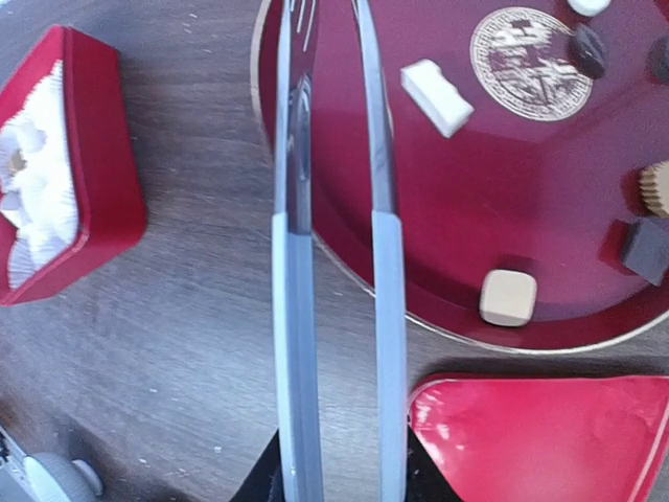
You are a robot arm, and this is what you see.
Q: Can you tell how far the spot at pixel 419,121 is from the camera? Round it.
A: 17 centimetres.
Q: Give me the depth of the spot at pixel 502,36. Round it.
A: 16 centimetres.
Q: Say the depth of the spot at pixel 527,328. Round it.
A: 16 centimetres.
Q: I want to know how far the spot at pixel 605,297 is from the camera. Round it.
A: 15 centimetres.
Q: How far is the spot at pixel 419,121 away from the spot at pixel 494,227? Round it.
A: 7 centimetres.
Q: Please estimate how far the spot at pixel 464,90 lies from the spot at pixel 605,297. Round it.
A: 14 centimetres.
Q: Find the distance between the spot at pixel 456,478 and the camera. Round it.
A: 18 centimetres.
